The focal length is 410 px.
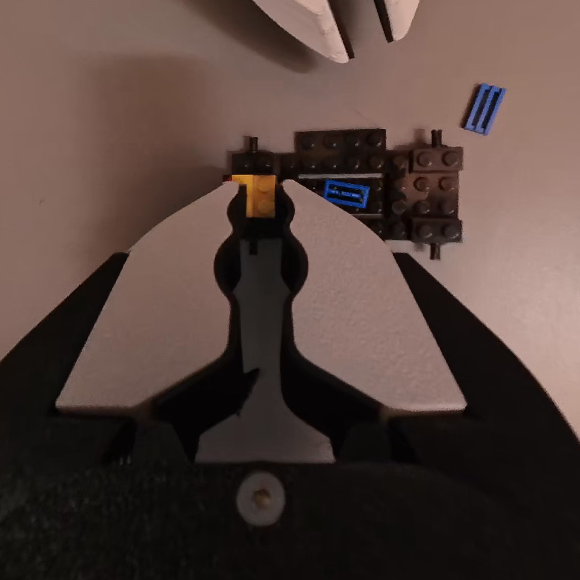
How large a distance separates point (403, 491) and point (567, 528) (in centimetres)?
2.1

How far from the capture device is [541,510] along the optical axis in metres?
0.06

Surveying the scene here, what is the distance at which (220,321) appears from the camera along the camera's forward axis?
3.14 inches

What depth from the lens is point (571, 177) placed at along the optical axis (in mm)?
138

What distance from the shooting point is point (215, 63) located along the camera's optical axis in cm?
14.9

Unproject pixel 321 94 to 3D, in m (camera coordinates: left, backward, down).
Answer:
(-0.012, -0.145, -0.075)

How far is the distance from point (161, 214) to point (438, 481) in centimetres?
14.2

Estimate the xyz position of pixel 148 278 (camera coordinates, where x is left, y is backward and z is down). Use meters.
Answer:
(0.031, -0.087, -0.003)

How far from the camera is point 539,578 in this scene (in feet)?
0.17

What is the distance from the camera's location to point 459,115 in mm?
139

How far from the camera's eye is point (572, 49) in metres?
0.13

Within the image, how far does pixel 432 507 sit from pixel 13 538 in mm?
49

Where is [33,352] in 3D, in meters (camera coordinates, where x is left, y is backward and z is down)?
(0.046, -0.072, 0.010)

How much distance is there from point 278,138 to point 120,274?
91 mm

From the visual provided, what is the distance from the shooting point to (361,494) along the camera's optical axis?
2.22 inches

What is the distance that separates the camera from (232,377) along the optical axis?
78mm
